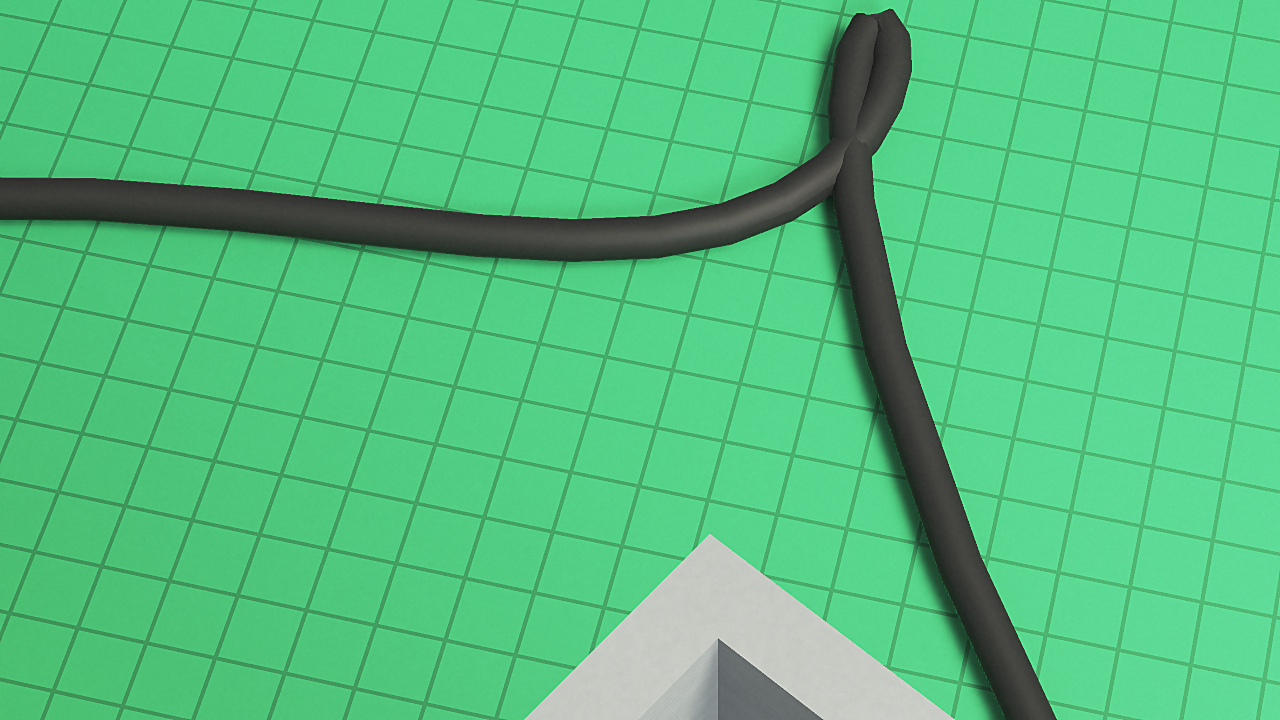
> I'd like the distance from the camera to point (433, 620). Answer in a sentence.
Point (433, 620) is at a depth of 41.7 cm.
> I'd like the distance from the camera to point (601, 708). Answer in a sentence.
Point (601, 708) is at a depth of 21.9 cm.
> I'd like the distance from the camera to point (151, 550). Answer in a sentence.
Point (151, 550) is at a depth of 42.3 cm.
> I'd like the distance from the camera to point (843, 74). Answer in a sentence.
Point (843, 74) is at a depth of 45.7 cm.
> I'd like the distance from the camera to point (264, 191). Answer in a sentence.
Point (264, 191) is at a depth of 44.9 cm.
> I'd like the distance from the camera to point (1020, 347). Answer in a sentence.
Point (1020, 347) is at a depth of 43.8 cm.
